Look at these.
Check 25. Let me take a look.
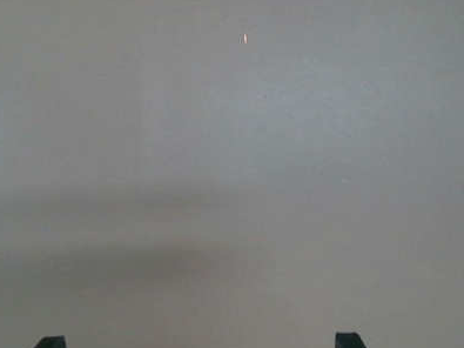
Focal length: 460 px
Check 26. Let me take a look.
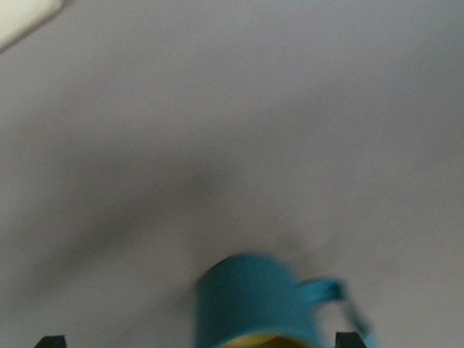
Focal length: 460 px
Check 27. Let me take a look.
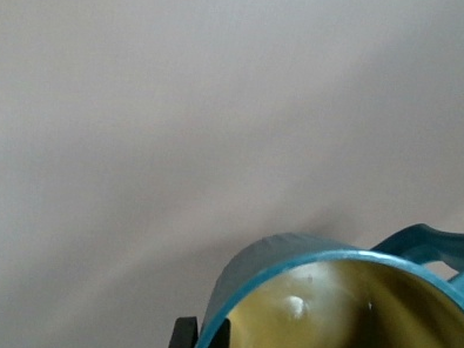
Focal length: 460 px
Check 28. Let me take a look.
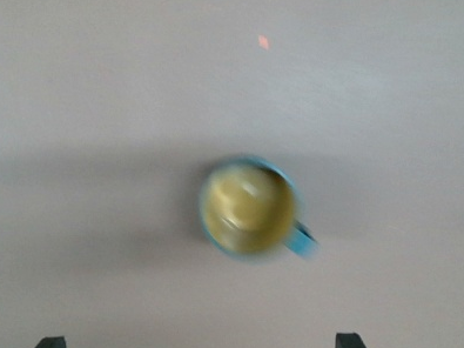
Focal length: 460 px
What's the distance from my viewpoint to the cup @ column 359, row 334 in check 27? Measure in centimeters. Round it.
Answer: about 19 cm
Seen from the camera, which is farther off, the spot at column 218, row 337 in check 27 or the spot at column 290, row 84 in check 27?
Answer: the spot at column 290, row 84 in check 27
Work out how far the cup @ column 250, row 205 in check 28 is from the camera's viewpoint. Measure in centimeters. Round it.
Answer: about 45 cm
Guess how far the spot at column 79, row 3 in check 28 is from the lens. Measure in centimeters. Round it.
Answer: about 45 cm
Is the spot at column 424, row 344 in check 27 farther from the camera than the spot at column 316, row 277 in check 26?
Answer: no
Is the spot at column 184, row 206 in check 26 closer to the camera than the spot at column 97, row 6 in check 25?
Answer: yes
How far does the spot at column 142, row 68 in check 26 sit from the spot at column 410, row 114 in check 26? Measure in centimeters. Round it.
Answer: about 17 cm
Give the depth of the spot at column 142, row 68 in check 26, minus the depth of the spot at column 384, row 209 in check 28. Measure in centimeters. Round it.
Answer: -19 cm
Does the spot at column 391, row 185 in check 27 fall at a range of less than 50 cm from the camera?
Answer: yes
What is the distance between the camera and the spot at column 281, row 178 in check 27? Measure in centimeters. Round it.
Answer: about 24 cm
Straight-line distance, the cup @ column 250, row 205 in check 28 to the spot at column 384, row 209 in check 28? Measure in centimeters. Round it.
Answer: about 14 cm
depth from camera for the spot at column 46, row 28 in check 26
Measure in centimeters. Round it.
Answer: about 27 cm
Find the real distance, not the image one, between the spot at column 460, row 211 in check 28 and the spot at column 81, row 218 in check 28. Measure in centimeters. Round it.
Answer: about 39 cm
